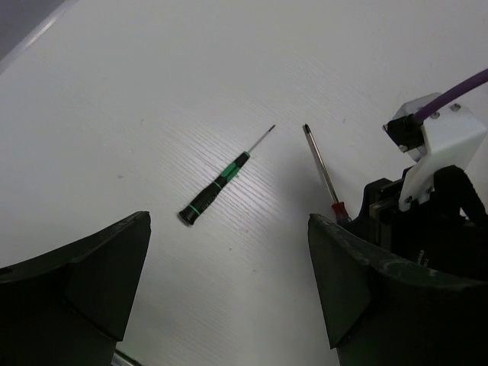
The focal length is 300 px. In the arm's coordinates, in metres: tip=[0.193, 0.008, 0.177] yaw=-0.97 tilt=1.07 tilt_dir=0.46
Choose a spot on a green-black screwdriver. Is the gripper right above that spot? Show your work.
Green-black screwdriver: at (202, 201)
Going straight down, the gripper lands at: (194, 228)
Offset right in the image ≈ 0.006 m
Offset up in the image ≈ 0.027 m
Image right, in the arm's axes = (cos(yaw), sin(yaw)) = (cos(-0.97), sin(-0.97)) = (0.565, -0.825)
Image up, in the arm's axes = (-sin(yaw), cos(yaw)) = (0.825, 0.565)
Move = offset right · image right + offset up · image up = 0.006 · (0.565, -0.825) + 0.027 · (0.825, 0.565) = (0.026, 0.010) m
Goal = tip + move = (0.193, 0.008) + (0.026, 0.010) = (0.219, 0.018) m
Length of the move = √(0.026² + 0.010²) = 0.028 m
Lined up (within 0.02 m)? 0.028 ≥ 0.02, so no
